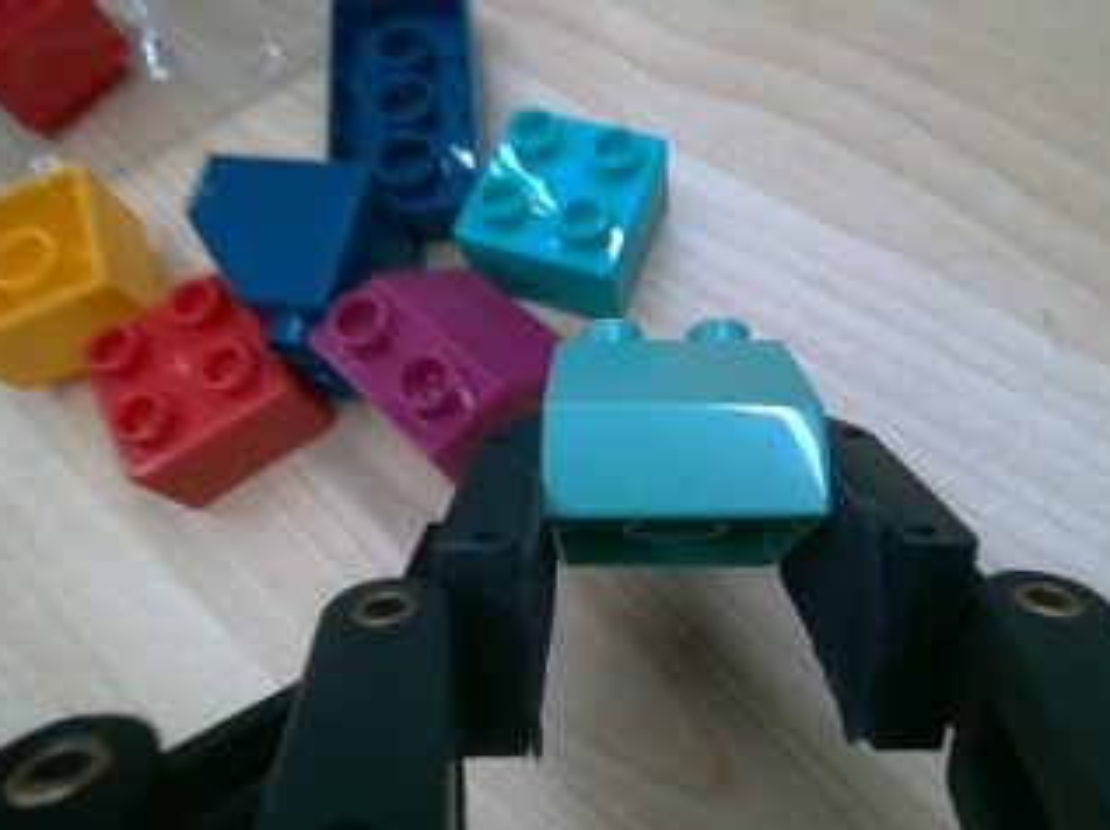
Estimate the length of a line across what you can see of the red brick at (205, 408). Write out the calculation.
Real size ≈ 3.5 cm
Opposite edges: (145, 312), (248, 475)
Size in pixels = √((248 - 145)² + (475 - 312)²) = 193 px
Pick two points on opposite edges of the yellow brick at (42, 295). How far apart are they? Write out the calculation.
Real size ≈ 3.8 cm
Opposite edges: (0, 191), (75, 376)
Size in pixels = √((75 - 0)² + (376 - 191)²) = 200 px
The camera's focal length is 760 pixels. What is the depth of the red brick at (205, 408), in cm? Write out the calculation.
Depth = focal length · real size / size in pixels = 760 · 3.5 / 193 = 13.8 cm
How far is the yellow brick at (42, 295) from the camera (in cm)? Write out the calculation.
Depth = focal length · real size / size in pixels = 760 · 3.8 / 200 = 14.4 cm
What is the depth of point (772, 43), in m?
0.17
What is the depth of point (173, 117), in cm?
18.1
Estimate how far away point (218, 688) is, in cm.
13.1
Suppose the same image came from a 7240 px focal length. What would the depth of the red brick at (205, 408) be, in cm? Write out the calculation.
Depth = focal length · real size / size in pixels = 7240 · 3.5 / 193 = 131.3 cm
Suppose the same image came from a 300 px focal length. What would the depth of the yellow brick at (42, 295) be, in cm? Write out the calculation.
Depth = focal length · real size / size in pixels = 300 · 3.8 / 200 = 5.7 cm
